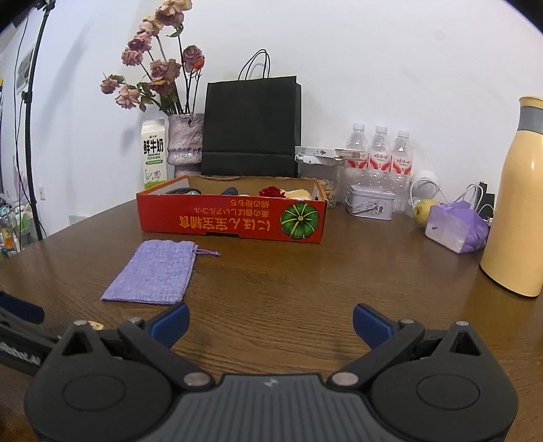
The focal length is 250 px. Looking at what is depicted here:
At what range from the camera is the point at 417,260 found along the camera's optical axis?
0.352 m

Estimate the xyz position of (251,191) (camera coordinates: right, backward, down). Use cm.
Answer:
(-4.8, -59.6, -12.9)

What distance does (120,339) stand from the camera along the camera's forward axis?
0.242 feet

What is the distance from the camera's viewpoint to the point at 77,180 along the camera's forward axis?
0.953 meters

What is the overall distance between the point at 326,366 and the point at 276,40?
78.5cm

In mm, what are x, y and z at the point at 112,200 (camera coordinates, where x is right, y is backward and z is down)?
(-696, -928, -195)

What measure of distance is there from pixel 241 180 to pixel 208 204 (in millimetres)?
223

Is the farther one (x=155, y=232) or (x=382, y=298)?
(x=155, y=232)

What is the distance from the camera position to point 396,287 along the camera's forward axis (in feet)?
0.924

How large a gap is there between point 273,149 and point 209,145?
6.98 inches

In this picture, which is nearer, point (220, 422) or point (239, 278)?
point (220, 422)

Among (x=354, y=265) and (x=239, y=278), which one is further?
(x=354, y=265)

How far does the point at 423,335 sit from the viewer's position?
7.7cm

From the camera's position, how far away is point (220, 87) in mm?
557

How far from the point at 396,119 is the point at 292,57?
0.339m

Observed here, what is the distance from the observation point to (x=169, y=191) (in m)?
0.506

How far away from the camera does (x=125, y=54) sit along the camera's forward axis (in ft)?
1.548

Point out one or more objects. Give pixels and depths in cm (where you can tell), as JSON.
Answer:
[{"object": "milk carton", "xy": [154, 156], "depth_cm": 62.6}, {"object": "small tin", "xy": [369, 202], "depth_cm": 53.9}, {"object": "purple tissue pack", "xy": [455, 227], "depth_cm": 38.1}, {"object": "black paper bag", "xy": [251, 125], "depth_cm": 57.4}, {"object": "box", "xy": [230, 217], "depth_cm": 39.1}, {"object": "tall yellow flask", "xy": [516, 224]}]
